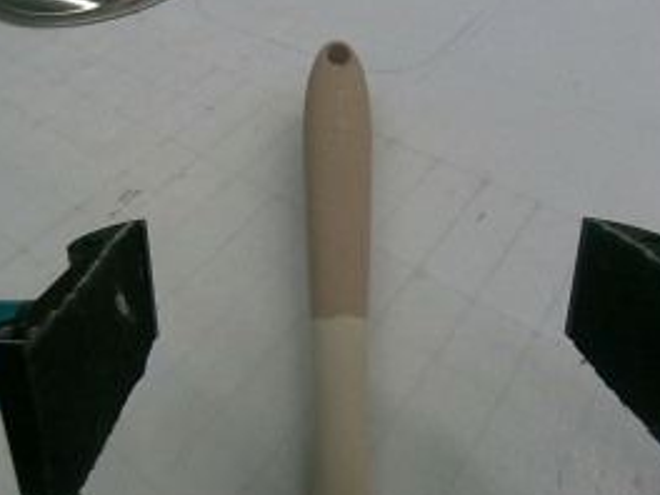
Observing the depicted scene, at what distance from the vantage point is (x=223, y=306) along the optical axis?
168mm

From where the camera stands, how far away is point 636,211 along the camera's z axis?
7.30 inches

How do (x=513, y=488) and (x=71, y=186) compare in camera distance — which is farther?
(x=71, y=186)

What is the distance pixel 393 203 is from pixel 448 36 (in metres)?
0.112

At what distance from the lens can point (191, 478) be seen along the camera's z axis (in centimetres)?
13.7

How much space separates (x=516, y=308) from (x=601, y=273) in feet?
0.256

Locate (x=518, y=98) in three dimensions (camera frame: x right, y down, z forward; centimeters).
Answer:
(7.7, -6.1, 22.5)

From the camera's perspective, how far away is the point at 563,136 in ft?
0.690

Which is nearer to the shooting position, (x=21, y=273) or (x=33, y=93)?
(x=21, y=273)

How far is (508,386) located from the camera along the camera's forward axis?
150mm

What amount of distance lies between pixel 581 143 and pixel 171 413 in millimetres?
172

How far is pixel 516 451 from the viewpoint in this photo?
139 millimetres

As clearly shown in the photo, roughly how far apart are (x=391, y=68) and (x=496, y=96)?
0.157ft

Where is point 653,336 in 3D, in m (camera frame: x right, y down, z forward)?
(0.046, 0.013, 0.079)

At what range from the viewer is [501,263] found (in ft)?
0.572

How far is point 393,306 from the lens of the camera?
0.166 meters

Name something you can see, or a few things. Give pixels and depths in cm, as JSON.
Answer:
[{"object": "handle", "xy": [341, 241], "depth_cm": 16.8}]

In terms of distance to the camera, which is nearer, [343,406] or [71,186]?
[343,406]
